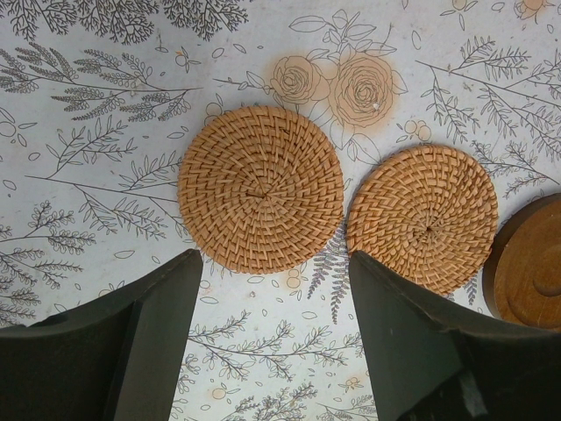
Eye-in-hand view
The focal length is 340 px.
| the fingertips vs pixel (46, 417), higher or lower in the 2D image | Higher. |
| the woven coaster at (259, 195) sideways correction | Left: 0.9 cm. |
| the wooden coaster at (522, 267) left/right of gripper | Right. |
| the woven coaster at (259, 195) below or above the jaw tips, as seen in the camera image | Above. |
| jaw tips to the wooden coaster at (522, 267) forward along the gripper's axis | 4.2 cm. |
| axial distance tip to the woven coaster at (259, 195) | 5.4 cm. |
